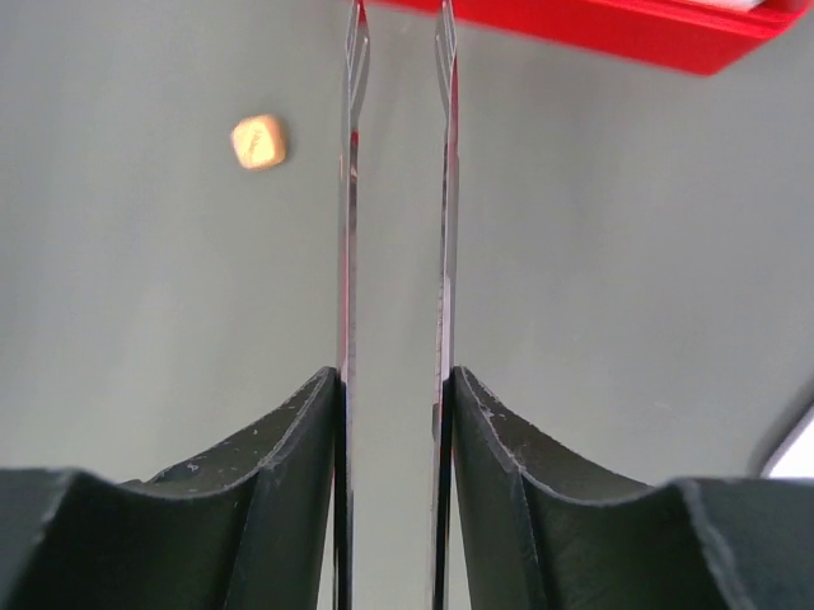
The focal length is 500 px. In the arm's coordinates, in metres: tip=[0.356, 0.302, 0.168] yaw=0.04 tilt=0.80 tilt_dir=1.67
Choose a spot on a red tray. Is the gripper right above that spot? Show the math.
Red tray: pixel (700, 38)
Going straight down, the gripper lands at: (413, 324)
Offset right in the image ≈ 0.138 m
Offset up in the image ≈ 0.145 m
Image right, in the arm's axes = (cos(yaw), sin(yaw)) = (cos(0.04), sin(0.04)) = (0.999, 0.040)
Image up, in the arm's axes = (-sin(yaw), cos(yaw)) = (-0.040, 0.999)
Move = offset right * image right + offset up * image up = 0.138 * (0.999, 0.040) + 0.145 * (-0.040, 0.999) = (0.132, 0.150) m
Target = tip + move = (0.356, 0.302) + (0.132, 0.150) = (0.488, 0.452) m
Length of the move = sqrt(0.132^2 + 0.150^2) = 0.200 m
Lined up (within 0.02 m)? 0.200 >= 0.02, so no
